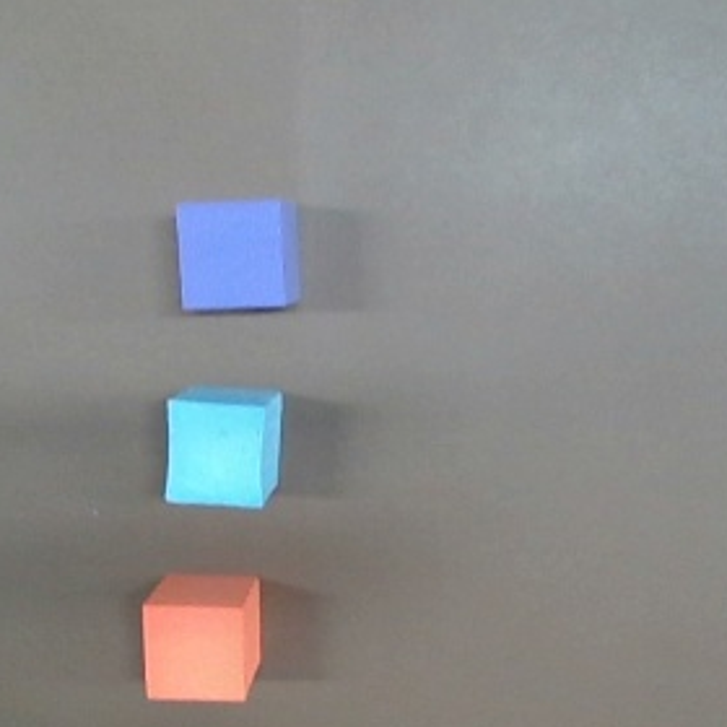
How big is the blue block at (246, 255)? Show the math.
True size ≈ 6.7 cm
Edges: (180, 255), (297, 255)
Apparent size = 297 − 180 = 117 px
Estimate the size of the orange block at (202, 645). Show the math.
True size ≈ 7.7 cm
Edges: (202, 577), (202, 699)
Apparent size = 699 − 577 = 122 px
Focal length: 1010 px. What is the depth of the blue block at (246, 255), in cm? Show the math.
Distance from the camera = focal length × true size / apparent size = 1010 × 6.7 / 117 = 57.8 cm
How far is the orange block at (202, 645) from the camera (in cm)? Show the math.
Distance from the camera = focal length × true size / apparent size = 1010 × 7.7 / 122 = 63.7 cm
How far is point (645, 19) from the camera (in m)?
0.593
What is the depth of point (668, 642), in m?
0.660
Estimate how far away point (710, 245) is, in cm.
61.4
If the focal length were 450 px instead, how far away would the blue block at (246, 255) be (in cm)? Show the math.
Distance from the camera = focal length × true size / apparent size = 450 × 6.7 / 117 = 25.8 cm
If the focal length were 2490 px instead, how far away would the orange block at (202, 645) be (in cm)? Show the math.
Distance from the camera = focal length × true size / apparent size = 2490 × 7.7 / 122 = 157.2 cm
